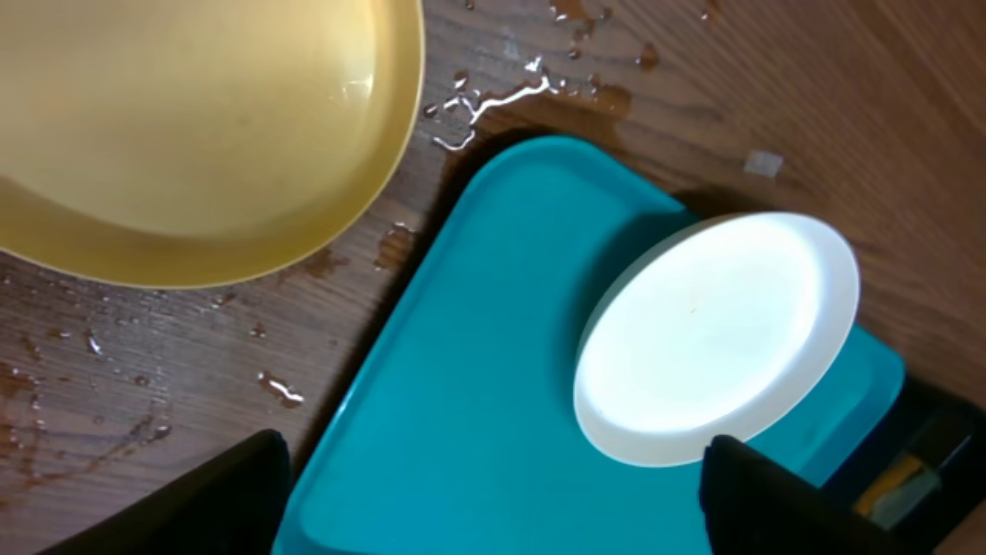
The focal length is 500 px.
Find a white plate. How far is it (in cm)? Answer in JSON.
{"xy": [717, 329], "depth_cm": 32.4}
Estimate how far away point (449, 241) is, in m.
0.246
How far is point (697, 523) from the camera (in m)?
0.418
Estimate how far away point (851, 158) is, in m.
0.309
